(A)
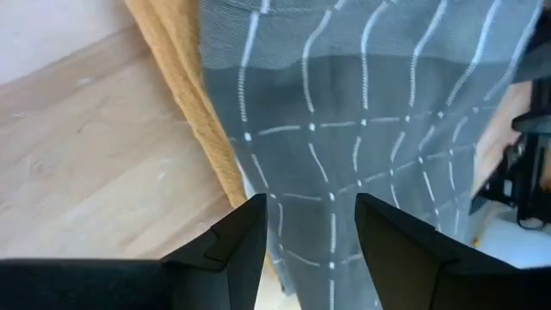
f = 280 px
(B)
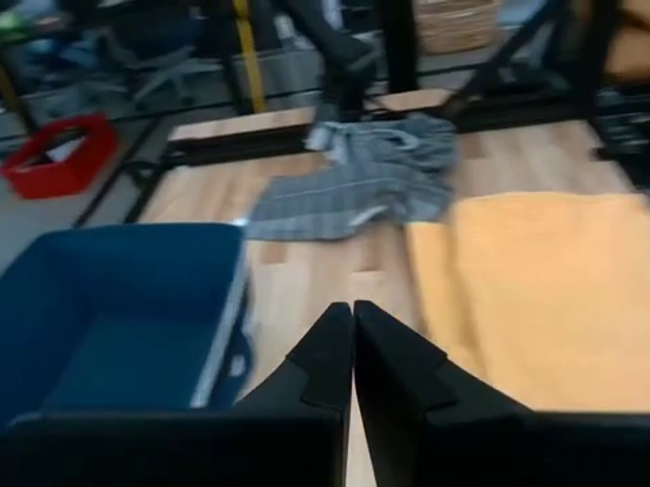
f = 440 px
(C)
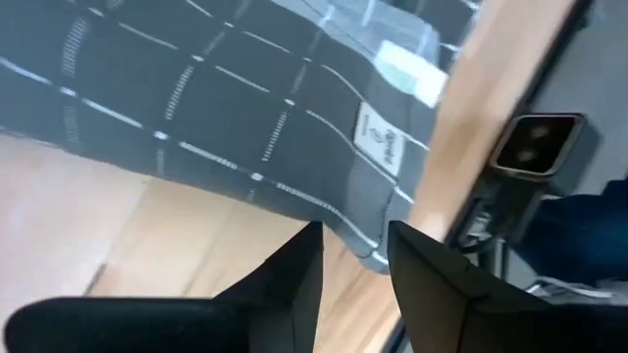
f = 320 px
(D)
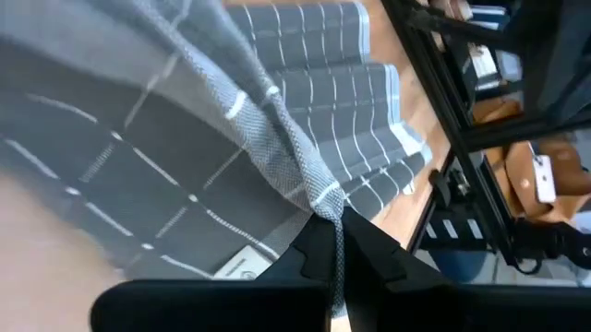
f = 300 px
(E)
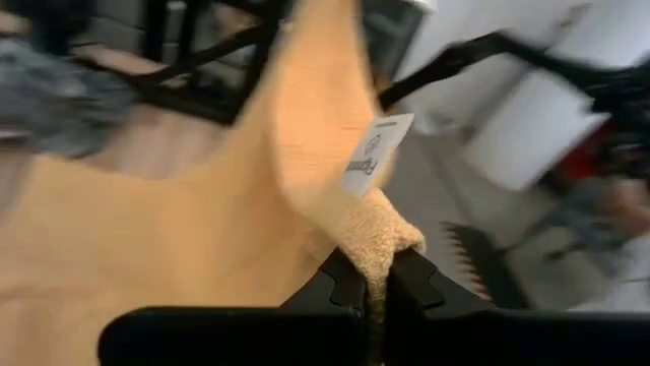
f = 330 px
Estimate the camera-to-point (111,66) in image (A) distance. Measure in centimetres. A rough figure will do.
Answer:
13
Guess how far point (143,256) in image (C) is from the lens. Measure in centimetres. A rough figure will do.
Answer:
17
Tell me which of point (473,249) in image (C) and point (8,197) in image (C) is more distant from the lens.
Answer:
point (473,249) in image (C)
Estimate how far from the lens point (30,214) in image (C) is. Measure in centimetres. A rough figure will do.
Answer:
15
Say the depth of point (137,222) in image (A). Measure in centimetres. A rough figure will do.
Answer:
16
